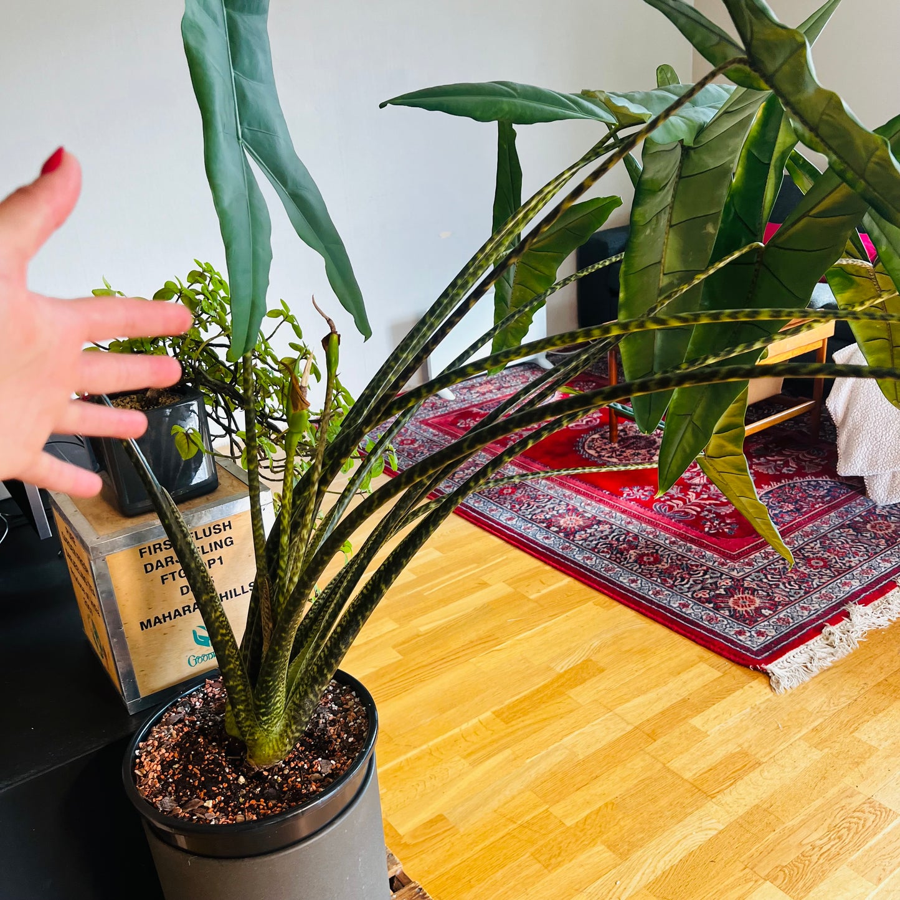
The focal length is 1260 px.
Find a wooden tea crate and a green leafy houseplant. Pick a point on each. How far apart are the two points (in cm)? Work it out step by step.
Wooden tea crate: pixel (156, 584), depth ≈ 119.2 cm
Green leafy houseplant: pixel (222, 375), depth ≈ 122.9 cm
Gap in the image plane ≈ 20.8 cm
Depth gap = 122.9 - 119.2 = 3.7 cm
Straight-line distance = √(gap in the image plane² + depth gap²) = √(20.8² + 3.7²) = 21.1 cm
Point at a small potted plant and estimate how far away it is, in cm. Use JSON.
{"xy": [206, 398], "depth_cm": 126.4}
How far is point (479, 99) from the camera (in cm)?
89.5
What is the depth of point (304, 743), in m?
1.12
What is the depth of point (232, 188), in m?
0.83
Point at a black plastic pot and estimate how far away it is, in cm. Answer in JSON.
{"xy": [161, 456], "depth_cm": 117.9}
